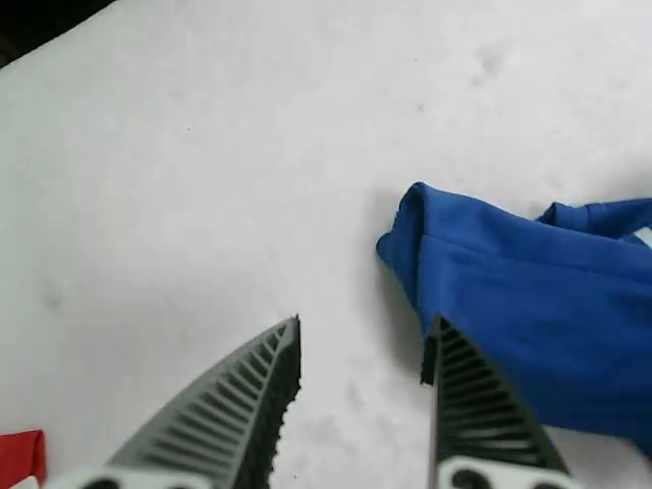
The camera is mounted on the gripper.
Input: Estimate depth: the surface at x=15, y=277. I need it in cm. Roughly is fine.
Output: 27cm
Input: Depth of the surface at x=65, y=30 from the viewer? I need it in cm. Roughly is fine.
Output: 29cm
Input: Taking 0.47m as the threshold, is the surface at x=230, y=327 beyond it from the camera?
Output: nope
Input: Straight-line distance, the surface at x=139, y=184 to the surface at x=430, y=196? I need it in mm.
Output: 164mm
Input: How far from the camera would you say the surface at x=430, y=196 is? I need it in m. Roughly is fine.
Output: 0.23m
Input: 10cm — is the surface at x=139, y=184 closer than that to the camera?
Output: nope
